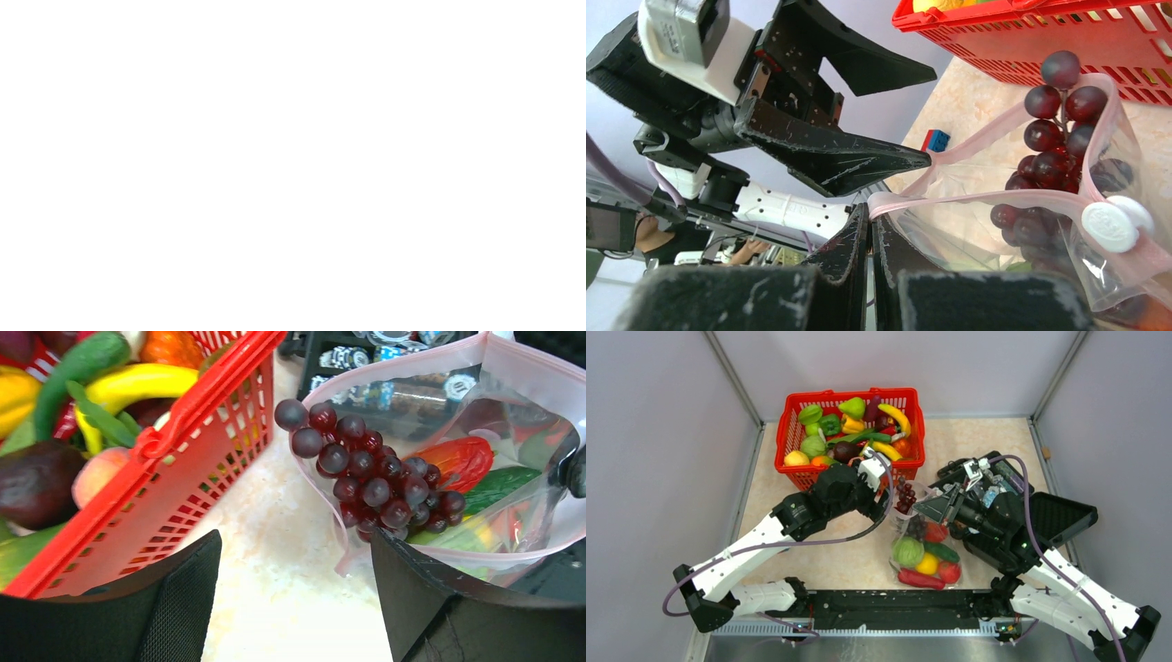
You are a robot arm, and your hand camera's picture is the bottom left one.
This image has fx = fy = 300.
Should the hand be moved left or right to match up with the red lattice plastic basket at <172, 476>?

left

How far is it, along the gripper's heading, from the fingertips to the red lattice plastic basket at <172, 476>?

10.1 centimeters

